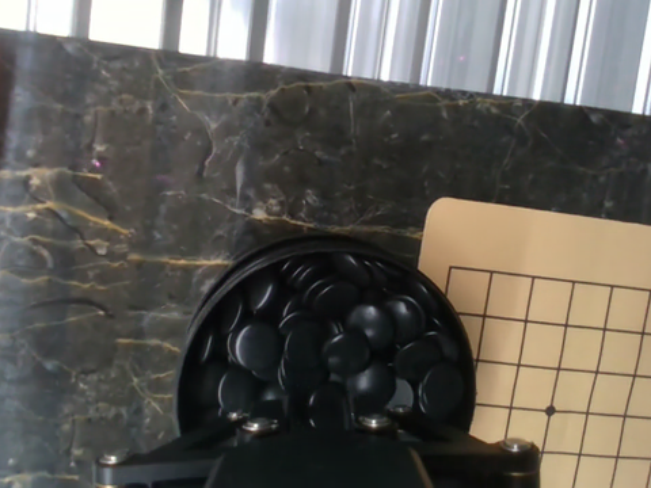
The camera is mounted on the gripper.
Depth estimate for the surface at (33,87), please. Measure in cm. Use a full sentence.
From the lens, the surface at (33,87) is about 27.7 cm away.

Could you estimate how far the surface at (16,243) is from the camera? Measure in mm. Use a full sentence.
In camera coordinates, the surface at (16,243) has a depth of 284 mm.

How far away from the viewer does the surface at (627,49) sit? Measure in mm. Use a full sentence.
The distance between the lens and the surface at (627,49) is 316 mm.

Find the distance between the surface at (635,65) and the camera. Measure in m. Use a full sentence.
The distance from the camera to the surface at (635,65) is 0.317 m.

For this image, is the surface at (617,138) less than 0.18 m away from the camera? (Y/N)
N.

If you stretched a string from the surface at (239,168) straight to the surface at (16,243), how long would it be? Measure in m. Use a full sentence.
Going straight from the surface at (239,168) to the surface at (16,243) covers 0.107 m.

